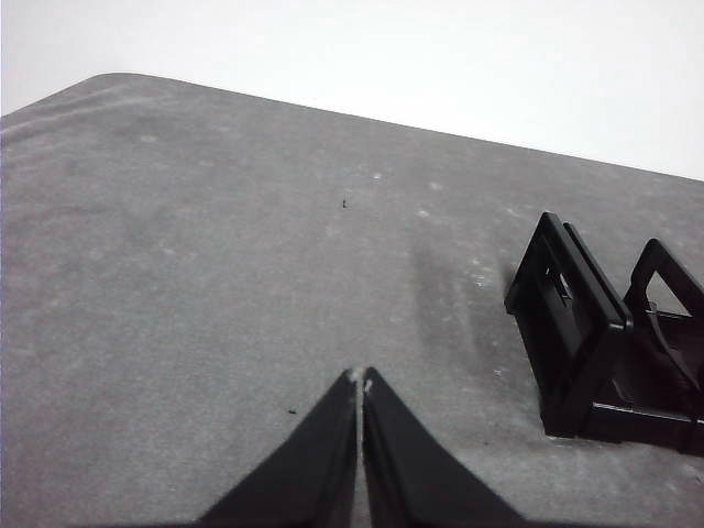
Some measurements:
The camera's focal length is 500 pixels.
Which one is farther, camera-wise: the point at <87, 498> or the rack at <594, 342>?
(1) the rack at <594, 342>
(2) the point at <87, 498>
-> (1) the rack at <594, 342>
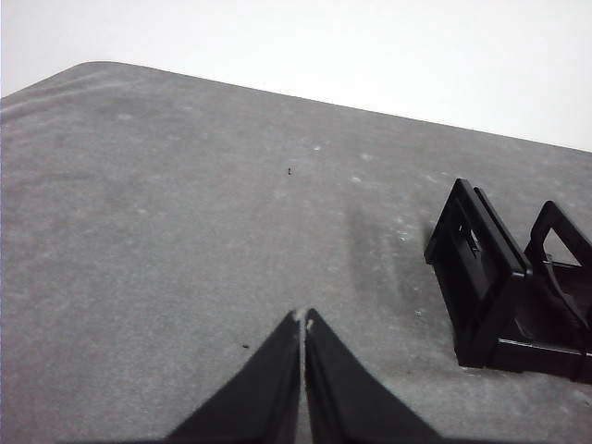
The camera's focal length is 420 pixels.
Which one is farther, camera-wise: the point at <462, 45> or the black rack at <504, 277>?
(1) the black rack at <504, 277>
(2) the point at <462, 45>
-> (2) the point at <462, 45>
